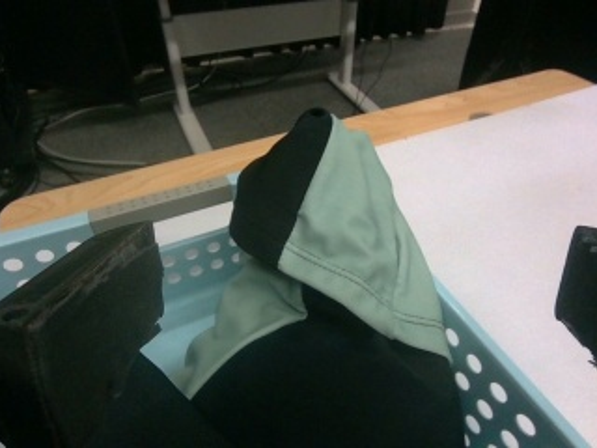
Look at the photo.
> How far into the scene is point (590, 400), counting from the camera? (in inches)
9.2in
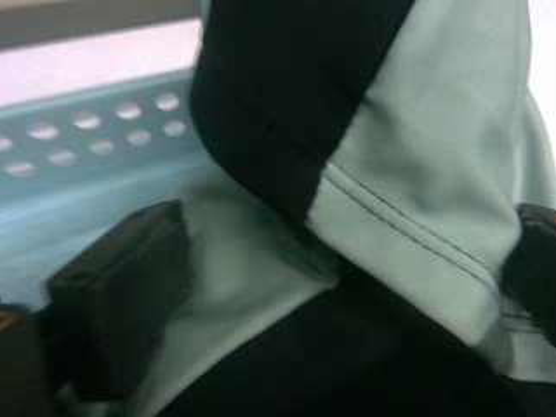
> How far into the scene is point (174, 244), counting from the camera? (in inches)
3.2in
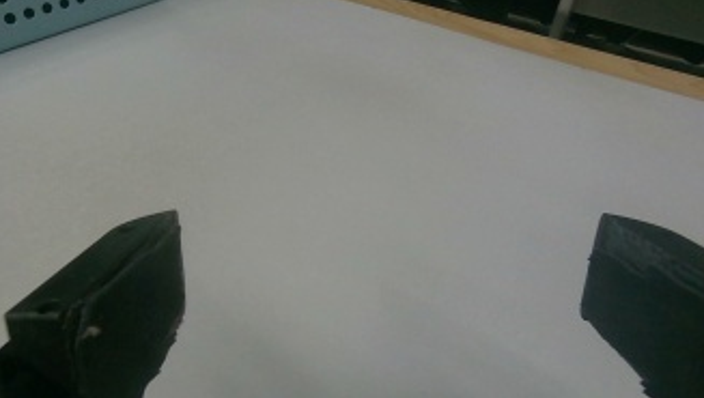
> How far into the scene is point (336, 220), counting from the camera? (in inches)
9.5in
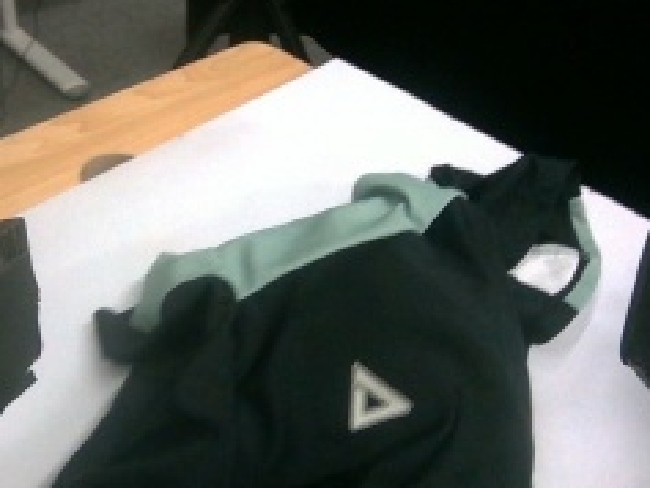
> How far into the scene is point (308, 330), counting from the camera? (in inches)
9.3in
